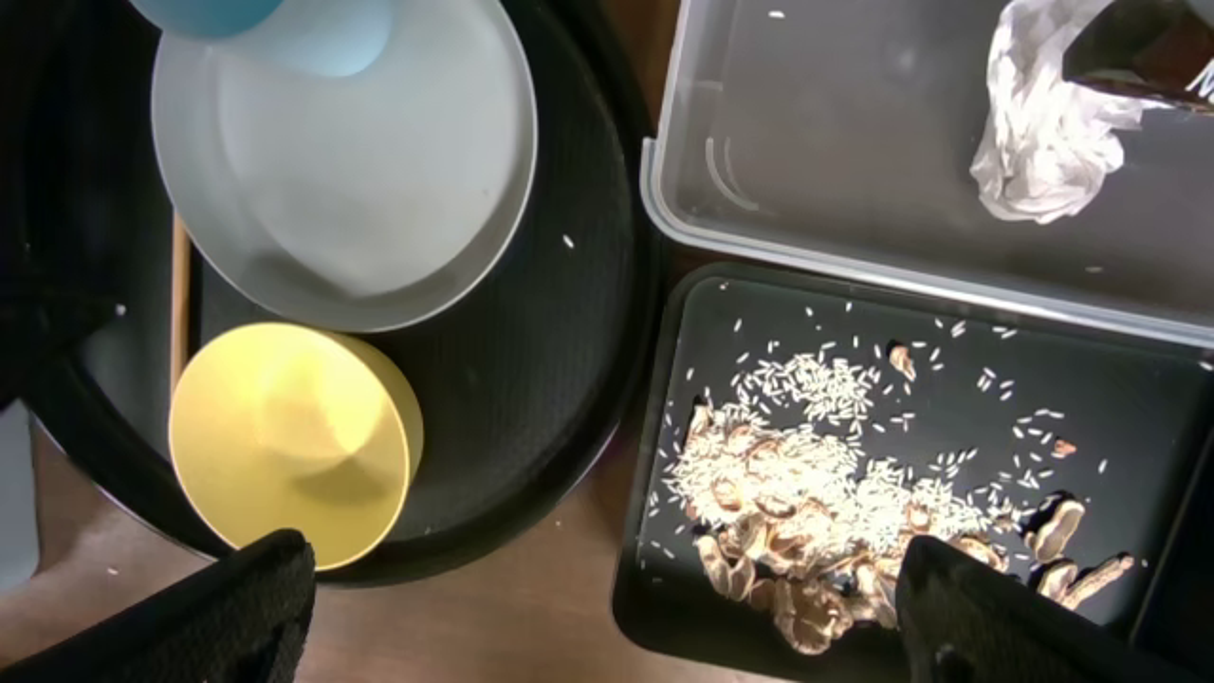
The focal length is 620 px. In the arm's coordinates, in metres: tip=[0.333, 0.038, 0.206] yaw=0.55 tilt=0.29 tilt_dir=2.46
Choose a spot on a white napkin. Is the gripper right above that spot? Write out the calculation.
White napkin: pixel (1036, 124)
Spot straight below the gripper: (645, 346)
Offset right in the picture ≈ 0.145 m
Offset up in the picture ≈ 0.094 m
Picture right, in the arm's axes = (cos(yaw), sin(yaw)) = (cos(0.55), sin(0.55)) = (0.853, 0.523)
Picture up, in the arm's axes = (-sin(yaw), cos(yaw)) = (-0.523, 0.853)
Move = offset right · picture right + offset up · picture up = 0.145 · (0.853, 0.523) + 0.094 · (-0.523, 0.853) = (0.075, 0.156) m
New position = tip + move = (0.333, 0.038) + (0.075, 0.156) = (0.408, 0.194) m
Distance to move = √(0.075² + 0.156²) = 0.173 m
Lined up (within 0.02 m)? 0.173 ≥ 0.02, so no
